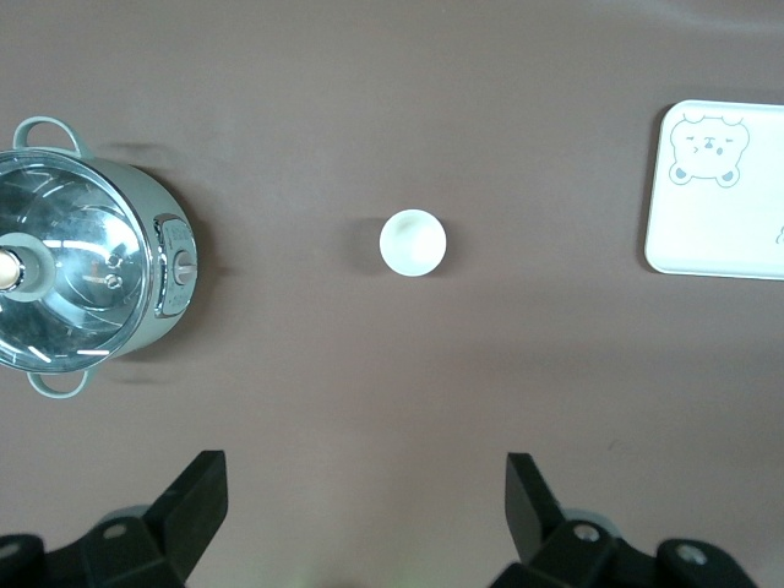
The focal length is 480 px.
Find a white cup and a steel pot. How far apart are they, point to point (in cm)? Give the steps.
White cup: at (412, 241), depth ≈ 59.8 cm
Steel pot: at (99, 245), depth ≈ 57.2 cm
Gap in the image plane ≈ 38.0 cm
Depth gap = 59.8 − 57.2 = 2.6 cm
Total distance = √(gap in the image plane² + depth gap²) = √(38.0² + 2.6²) = 38.1 cm
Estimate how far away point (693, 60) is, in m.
0.60
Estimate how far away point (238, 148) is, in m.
0.62
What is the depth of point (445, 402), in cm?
66.7
